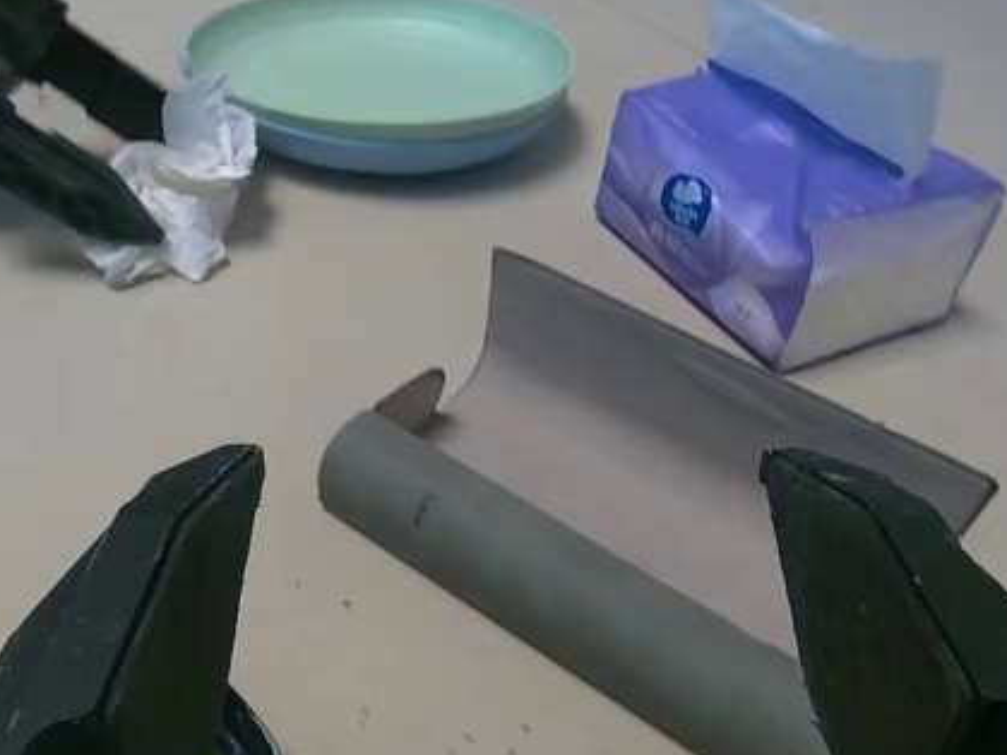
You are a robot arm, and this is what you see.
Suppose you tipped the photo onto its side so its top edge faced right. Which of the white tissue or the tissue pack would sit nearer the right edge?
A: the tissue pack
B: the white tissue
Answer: B
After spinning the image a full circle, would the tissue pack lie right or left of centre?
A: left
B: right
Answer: B
